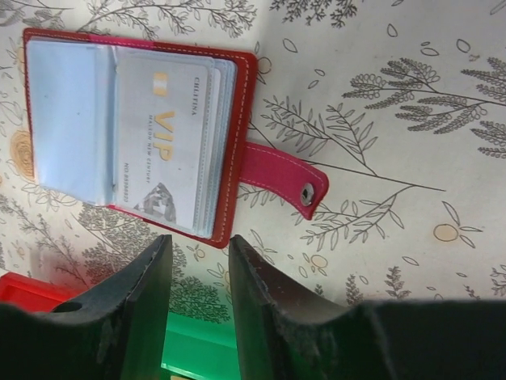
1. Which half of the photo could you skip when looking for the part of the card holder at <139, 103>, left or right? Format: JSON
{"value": "right"}
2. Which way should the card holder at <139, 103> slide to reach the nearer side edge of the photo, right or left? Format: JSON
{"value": "left"}
